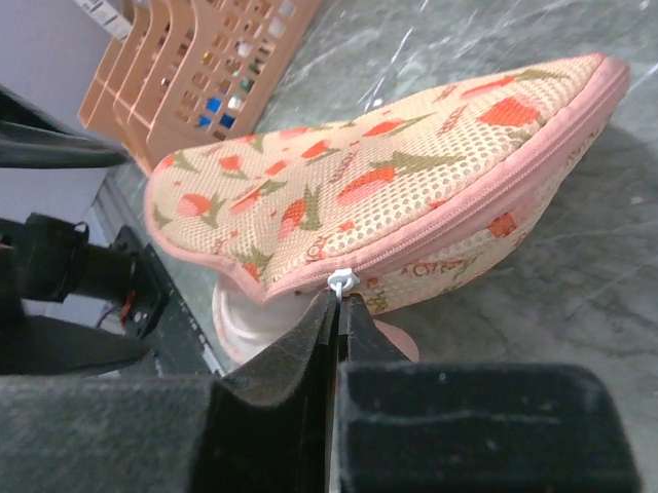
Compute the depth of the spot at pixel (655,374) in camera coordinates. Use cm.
~17.4 centimetres

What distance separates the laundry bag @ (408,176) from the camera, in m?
~0.153 metres

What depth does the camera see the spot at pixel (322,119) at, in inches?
~15.4 inches

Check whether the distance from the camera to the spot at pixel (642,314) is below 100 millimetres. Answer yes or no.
No

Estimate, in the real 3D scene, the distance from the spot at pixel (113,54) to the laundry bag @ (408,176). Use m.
~0.632 metres

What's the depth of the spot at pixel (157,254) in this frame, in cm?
~55.0 centimetres

